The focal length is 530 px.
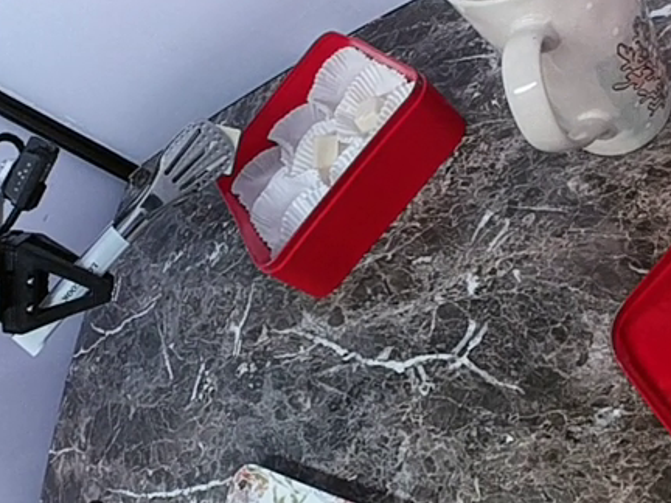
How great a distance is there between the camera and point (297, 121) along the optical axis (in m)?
0.503

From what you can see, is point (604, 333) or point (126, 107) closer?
point (604, 333)

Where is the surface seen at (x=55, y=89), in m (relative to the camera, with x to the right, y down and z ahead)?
(-0.468, -0.276, 0.782)

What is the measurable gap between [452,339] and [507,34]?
18.1 cm

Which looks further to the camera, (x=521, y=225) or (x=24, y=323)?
(x=24, y=323)

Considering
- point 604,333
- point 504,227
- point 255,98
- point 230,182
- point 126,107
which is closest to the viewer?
point 604,333

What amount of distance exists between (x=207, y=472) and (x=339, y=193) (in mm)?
265

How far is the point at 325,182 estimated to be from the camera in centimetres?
43.8

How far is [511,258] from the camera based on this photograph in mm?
309

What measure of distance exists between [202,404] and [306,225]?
0.703ft

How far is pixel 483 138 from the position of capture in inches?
14.35

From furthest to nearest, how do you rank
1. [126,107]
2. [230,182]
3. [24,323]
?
[126,107] > [230,182] > [24,323]

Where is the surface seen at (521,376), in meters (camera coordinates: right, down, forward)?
(0.101, 0.067, 0.273)

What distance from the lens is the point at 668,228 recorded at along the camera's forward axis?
244 millimetres

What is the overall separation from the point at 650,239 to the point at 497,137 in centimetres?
13.9

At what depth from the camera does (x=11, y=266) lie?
34.1cm

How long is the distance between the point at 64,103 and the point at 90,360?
0.440 metres

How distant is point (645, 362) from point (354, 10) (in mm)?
500

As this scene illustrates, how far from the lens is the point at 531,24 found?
0.200 meters

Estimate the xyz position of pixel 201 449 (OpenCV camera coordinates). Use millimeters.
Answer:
(-121, 176, 444)

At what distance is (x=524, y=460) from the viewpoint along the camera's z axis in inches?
9.87

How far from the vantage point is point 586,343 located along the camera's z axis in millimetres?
254

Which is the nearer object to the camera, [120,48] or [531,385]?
[531,385]
